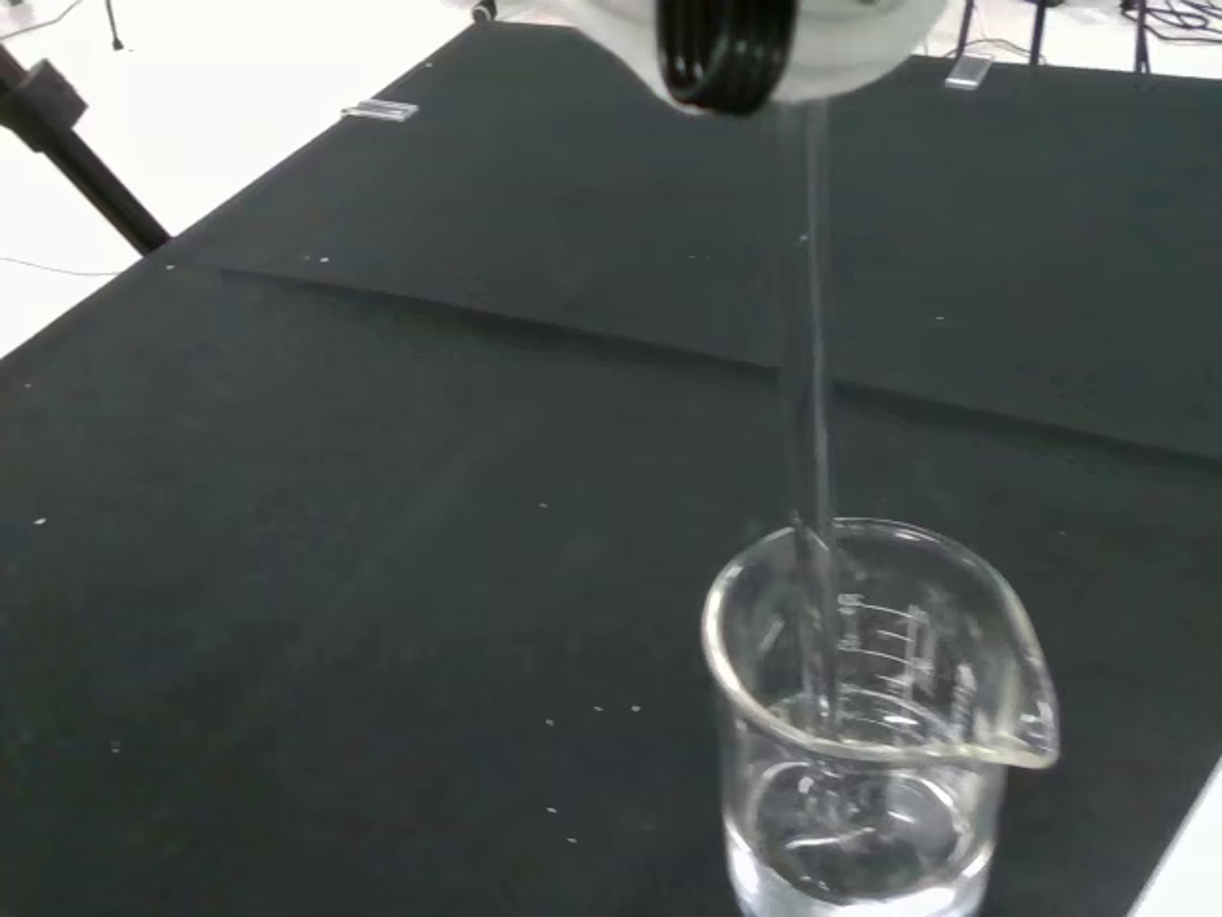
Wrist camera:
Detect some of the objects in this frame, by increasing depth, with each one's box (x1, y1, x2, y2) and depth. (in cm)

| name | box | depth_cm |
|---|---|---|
| clear glass beaker | [703, 520, 1060, 917] | 26.0 |
| black tripod | [0, 46, 170, 254] | 57.3 |

